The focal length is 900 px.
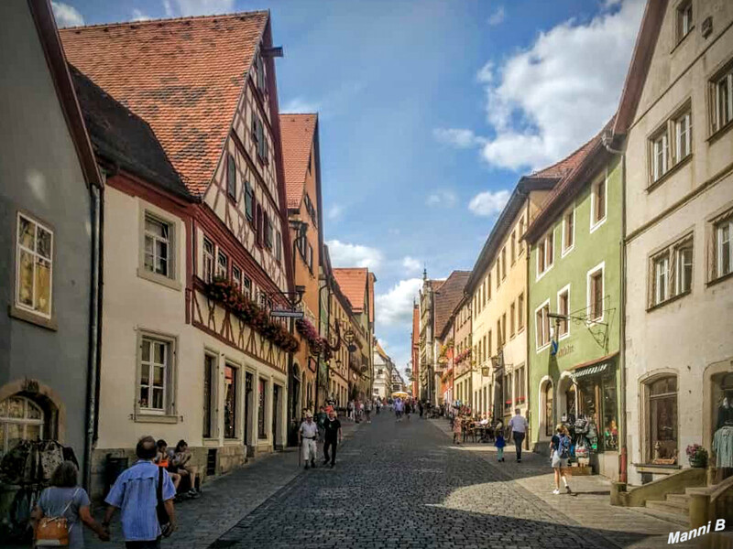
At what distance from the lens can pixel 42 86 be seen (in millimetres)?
12953

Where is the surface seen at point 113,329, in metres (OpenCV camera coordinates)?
(-4.41, 0.96, 15.71)

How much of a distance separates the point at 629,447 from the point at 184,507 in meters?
9.69

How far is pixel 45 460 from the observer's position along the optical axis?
12.0m

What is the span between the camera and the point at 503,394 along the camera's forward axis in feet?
128

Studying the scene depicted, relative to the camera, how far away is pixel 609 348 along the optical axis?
2106 cm

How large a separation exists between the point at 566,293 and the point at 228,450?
1054 cm

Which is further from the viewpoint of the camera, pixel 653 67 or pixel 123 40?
pixel 123 40

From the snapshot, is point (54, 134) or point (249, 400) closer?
point (54, 134)

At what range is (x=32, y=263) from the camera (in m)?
12.5

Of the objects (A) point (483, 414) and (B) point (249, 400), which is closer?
(B) point (249, 400)

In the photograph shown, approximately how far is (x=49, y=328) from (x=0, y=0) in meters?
4.49

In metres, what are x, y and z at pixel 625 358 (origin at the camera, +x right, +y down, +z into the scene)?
(5.69, 1.84, 19.83)

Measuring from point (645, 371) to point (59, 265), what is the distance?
38.3 ft

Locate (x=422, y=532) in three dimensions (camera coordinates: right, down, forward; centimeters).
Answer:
(77, 351, 1227)

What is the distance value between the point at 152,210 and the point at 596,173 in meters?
11.2

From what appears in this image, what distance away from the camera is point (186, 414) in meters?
18.4

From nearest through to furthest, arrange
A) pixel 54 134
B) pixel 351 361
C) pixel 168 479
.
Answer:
pixel 168 479 < pixel 54 134 < pixel 351 361

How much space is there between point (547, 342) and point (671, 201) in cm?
1185

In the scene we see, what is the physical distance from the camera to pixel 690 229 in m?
16.4

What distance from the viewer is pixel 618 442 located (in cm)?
2027

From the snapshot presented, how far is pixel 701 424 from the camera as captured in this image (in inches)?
611

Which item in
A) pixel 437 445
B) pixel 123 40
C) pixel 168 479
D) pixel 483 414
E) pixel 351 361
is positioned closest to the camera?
pixel 168 479
